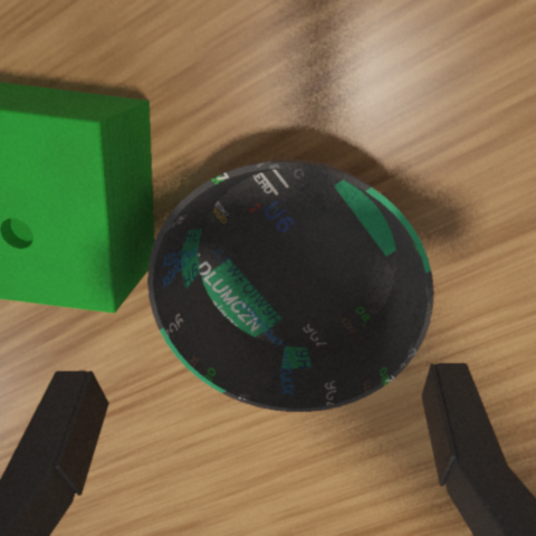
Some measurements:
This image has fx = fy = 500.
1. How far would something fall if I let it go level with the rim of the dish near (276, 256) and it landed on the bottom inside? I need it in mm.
Approximately 31 millimeters
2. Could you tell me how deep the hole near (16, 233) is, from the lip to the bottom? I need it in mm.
Approximately 6 millimeters
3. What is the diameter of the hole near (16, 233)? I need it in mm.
Approximately 11 millimeters
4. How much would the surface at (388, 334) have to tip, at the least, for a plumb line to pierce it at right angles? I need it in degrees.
Approximately 73 deg
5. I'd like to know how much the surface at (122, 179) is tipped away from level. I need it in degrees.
Approximately 90 deg
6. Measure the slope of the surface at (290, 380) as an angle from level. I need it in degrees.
Approximately 75 deg
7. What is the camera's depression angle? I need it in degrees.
Approximately 62 deg
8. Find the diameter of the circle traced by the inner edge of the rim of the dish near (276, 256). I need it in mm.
Approximately 102 millimeters
